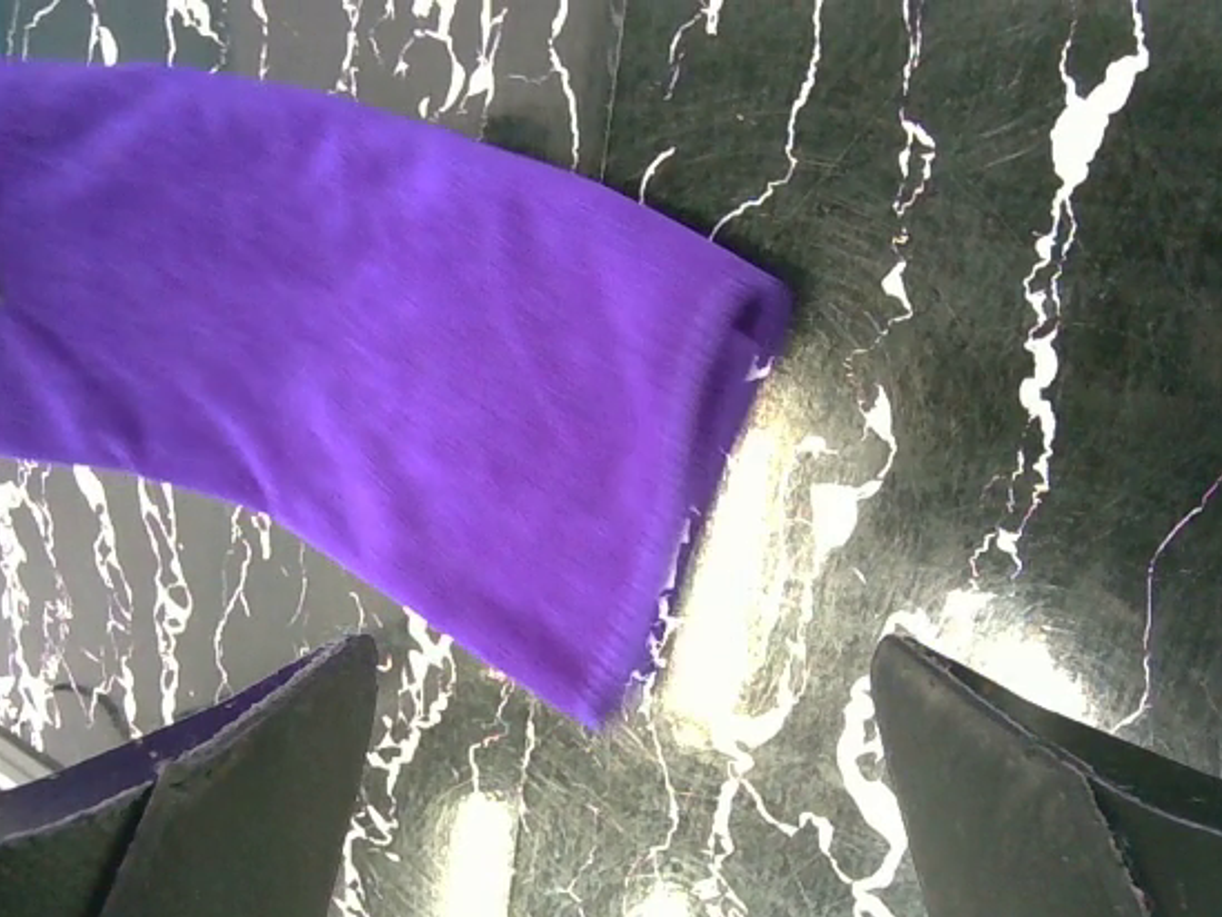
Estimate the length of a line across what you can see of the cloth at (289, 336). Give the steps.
Actual span ≈ 15.0 cm
Edges: (221, 497), (383, 114)
Span in pixels = √((383 − 221)² + (497 − 114)²) = 416 px
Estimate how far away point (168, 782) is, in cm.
8.6
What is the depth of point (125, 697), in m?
0.444
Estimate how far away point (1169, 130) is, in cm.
18.8
